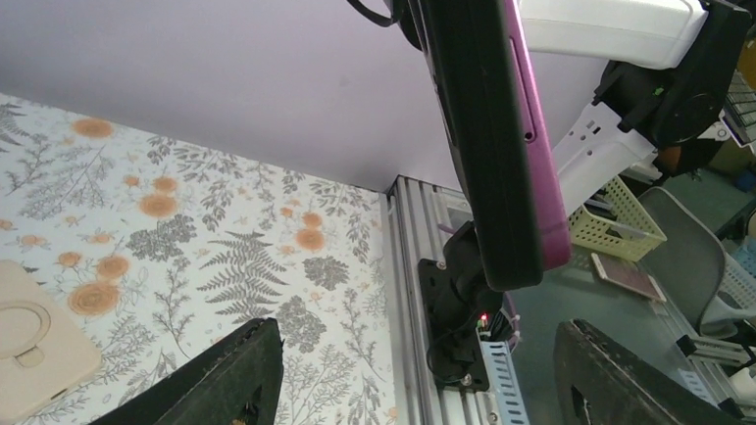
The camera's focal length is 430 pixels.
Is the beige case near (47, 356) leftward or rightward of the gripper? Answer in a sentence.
With the gripper as reference, the beige case near (47, 356) sits to the left.
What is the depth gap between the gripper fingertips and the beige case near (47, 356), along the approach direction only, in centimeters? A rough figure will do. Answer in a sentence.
The fingertips would draw even with the beige case near (47, 356) after a forward move of 19 cm.
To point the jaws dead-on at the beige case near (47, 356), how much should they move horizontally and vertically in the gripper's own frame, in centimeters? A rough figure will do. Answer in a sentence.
The in-plane displacement from the gripper axis to the beige case near (47, 356) amounts to 31 cm to the left and 21 cm down.
